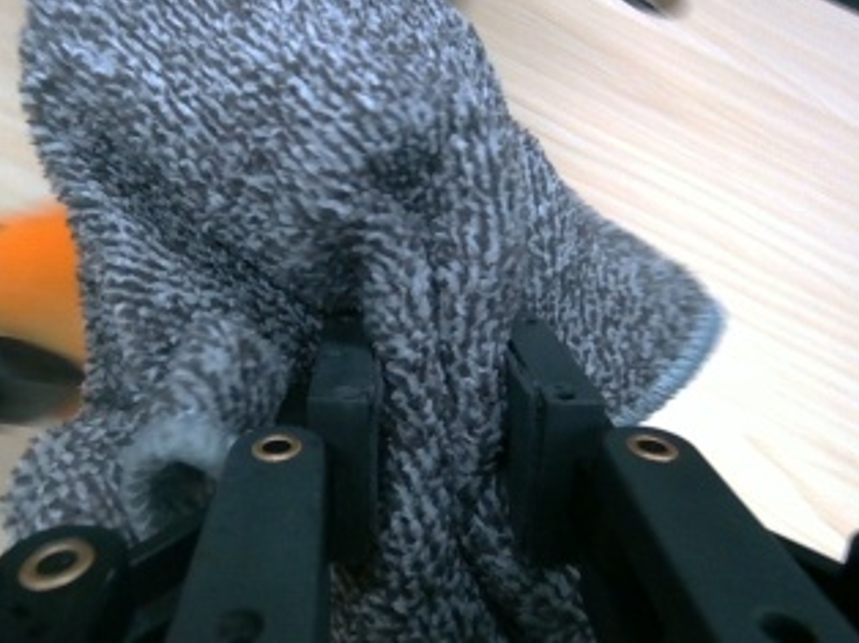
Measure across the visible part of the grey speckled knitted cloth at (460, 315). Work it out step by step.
True size: about 11.5 cm
Opposite edges: (84, 302), (719, 325)
Apparent size = sqrt((719 - 84)^2 + (325 - 302)^2) = 635 px
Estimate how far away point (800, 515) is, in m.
0.210
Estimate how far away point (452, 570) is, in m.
0.082
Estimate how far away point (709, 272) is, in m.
0.257
